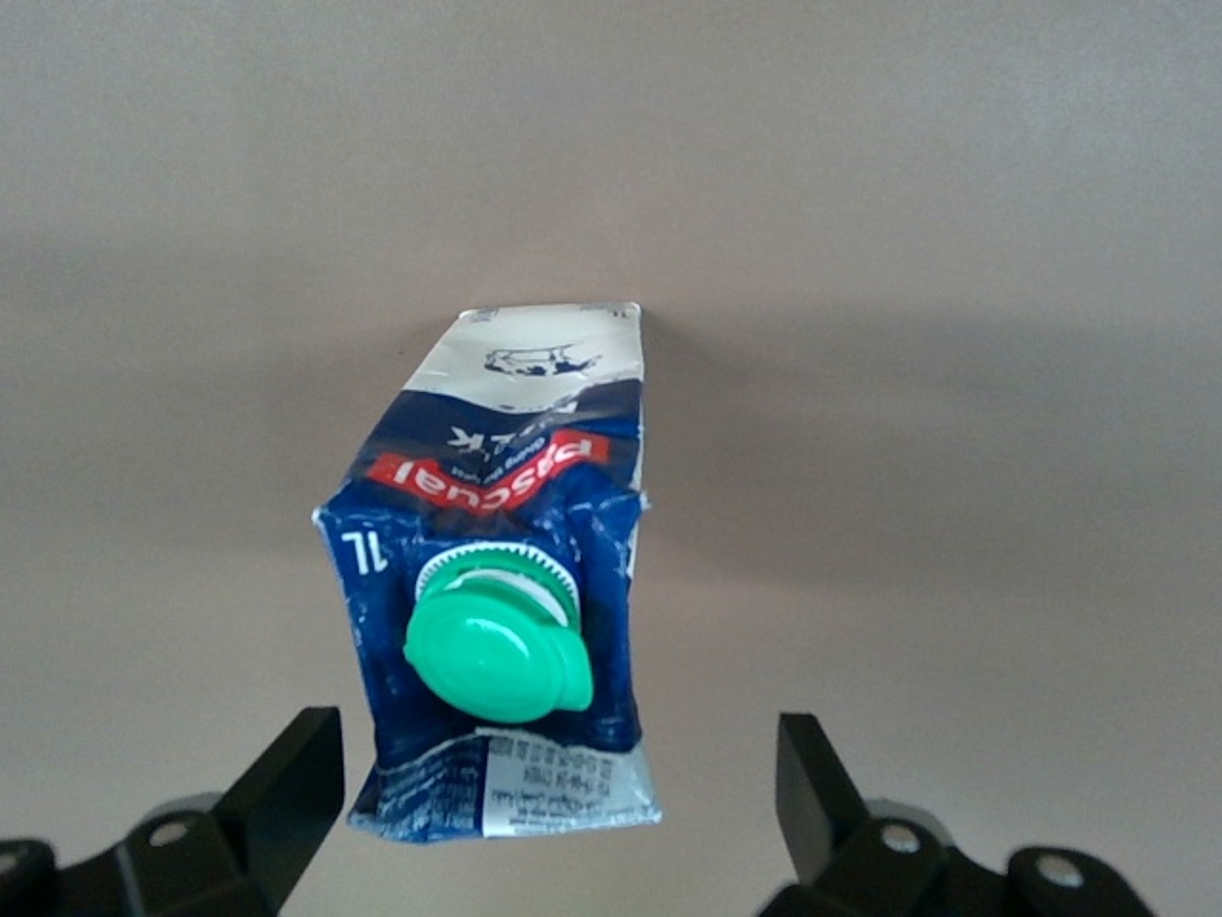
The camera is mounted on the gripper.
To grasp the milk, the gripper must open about 5cm.
